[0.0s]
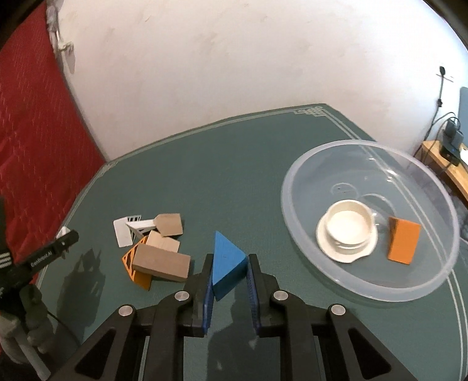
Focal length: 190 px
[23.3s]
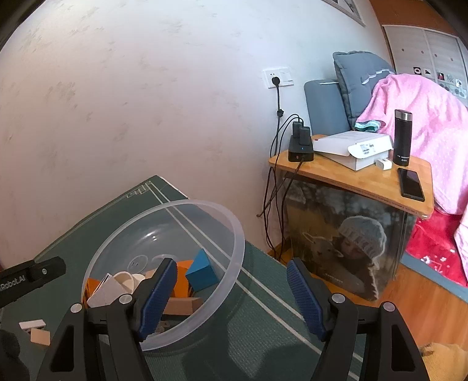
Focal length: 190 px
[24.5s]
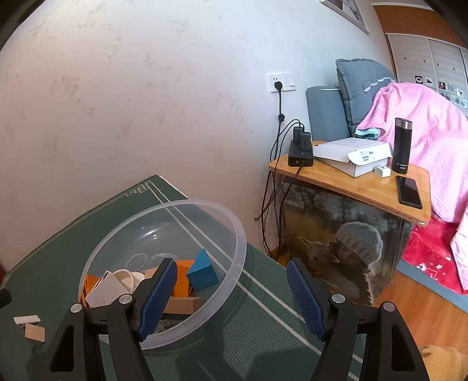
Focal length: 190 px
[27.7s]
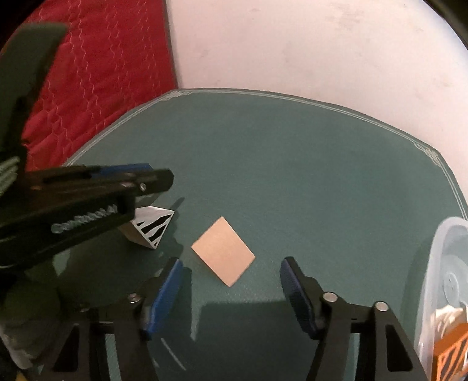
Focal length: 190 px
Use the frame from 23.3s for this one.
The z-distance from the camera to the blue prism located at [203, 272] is 0.168 m.
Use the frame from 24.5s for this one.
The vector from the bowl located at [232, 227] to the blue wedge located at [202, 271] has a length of 0.065 m.
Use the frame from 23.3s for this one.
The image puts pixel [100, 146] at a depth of 0.452 m.
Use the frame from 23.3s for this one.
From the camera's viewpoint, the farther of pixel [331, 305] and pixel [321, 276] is pixel [321, 276].
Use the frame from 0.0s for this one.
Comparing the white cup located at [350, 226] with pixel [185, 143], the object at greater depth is pixel [185, 143].
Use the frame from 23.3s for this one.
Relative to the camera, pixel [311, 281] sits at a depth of 0.080 m.
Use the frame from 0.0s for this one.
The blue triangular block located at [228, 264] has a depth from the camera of 0.099 m.
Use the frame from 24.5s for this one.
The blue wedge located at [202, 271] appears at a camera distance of 0.166 m.
